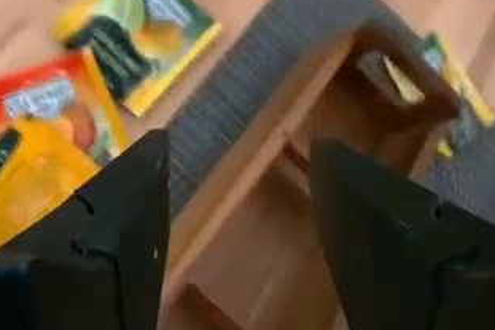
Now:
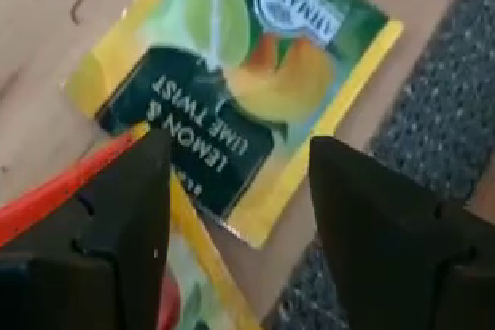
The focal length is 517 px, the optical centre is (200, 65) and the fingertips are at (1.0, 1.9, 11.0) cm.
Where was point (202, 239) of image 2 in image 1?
[111, 109]
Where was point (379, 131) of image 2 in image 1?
[208, 76]
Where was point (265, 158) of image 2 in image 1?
[147, 76]
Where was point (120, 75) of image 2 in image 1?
[77, 25]
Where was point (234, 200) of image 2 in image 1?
[129, 93]
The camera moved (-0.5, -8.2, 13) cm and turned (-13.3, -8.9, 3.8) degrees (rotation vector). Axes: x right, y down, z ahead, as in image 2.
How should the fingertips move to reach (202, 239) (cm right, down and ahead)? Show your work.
Match in image 1: (111, 109)
Lens distortion: small
Corrected for the turn = (111, 109) rotated by (13.3, 8.9, -3.8) degrees = (191, -8)
Disparity in y = -8 - 239 = -247 px
Pixels from centre = -8 - 65 = -73 px
Depth = (focal length * move down - pixels from centre * move ahead) / disparity = (517 * (-8.2) - (-73) * 13) / (-247) = (-4239.4 - (-949)) / (-247) = -3290.4 / (-247) = 13.3 cm
Right of the camera = (x - centre x) * depth / focal length = (202 - 200) * 13.3 / 517 = 0.1 cm
Down from the camera = (y - centre y) * depth / focal length = (239 - 65) * 13.3 / 517 = 4.5 cm
From the fingertips = (right, down, depth) - fingertips = (0.1, 4.5, 13.3) - (1.0, 1.9, 11.0) = (-0.9, 2.6, 2.3) cm
Would closing now pinch that exact spot? no
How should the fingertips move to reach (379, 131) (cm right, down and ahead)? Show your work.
Match in image 1: (208, 76)
Lens distortion: small
Corrected for the turn = (208, 76) rotated by (13.3, 8.9, -3.8) degrees = (287, -50)
Disparity in y = -50 - 131 = -181 px
Pixels from centre = -50 - 65 = -115 px
Depth = (focal length * move down - pixels from centre * move ahead) / disparity = (517 * (-8.2) - (-115) * 13) / (-181) = (-4239.4 - (-1495)) / (-181) = -2744.4 / (-181) = 15.2 cm
Right of the camera = (x - centre x) * depth / focal length = (379 - 200) * 15.2 / 517 = 5.3 cm
Down from the camera = (y - centre y) * depth / focal length = (131 - 65) * 15.2 / 517 = 1.9 cm
From the fingertips = (right, down, depth) - fingertips = (5.3, 1.9, 15.2) - (1.0, 1.9, 11.0) = (4.3, 0.0, 4.2) cm
Would closing now pinch that exact spot? no
